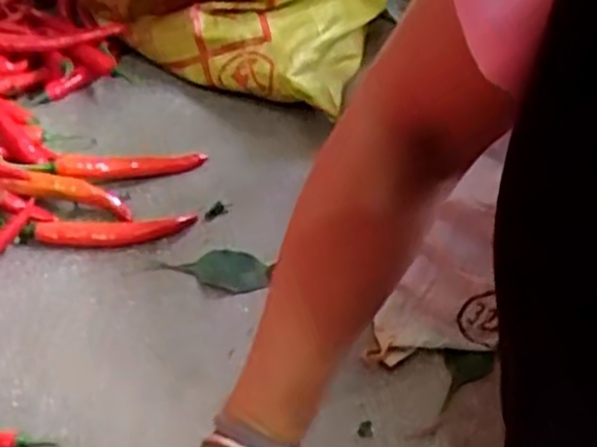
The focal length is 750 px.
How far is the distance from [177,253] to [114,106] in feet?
0.675

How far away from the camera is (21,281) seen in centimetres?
62.3

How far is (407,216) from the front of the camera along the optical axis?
39.2 centimetres

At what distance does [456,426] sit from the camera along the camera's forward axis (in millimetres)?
552

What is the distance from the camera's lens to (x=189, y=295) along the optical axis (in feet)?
2.055

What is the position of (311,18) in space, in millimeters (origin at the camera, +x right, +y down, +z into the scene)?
(14, -219, 802)

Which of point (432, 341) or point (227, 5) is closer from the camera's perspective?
point (432, 341)

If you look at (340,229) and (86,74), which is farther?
(86,74)

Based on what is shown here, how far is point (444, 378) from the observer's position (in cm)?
57.9

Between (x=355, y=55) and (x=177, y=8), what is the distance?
200 millimetres

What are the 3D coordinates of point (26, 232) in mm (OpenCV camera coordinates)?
(-232, 7, 647)

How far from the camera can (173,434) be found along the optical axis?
21.44 inches

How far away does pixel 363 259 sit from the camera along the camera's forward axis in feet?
1.289

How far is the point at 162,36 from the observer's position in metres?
0.808

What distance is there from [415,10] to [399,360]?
1.035ft

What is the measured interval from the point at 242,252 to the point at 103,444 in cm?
20.4

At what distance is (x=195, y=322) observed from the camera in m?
0.613

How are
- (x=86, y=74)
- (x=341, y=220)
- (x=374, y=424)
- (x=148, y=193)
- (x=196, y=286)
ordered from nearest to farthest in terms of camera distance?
(x=341, y=220), (x=374, y=424), (x=196, y=286), (x=148, y=193), (x=86, y=74)

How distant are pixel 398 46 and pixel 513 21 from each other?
0.092 metres

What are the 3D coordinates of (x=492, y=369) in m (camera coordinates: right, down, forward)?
(0.153, 0.115, 0.589)

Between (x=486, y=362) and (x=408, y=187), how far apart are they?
26.4 centimetres

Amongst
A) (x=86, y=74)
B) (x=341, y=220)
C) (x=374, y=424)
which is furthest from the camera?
(x=86, y=74)

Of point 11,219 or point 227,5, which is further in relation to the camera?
point 227,5
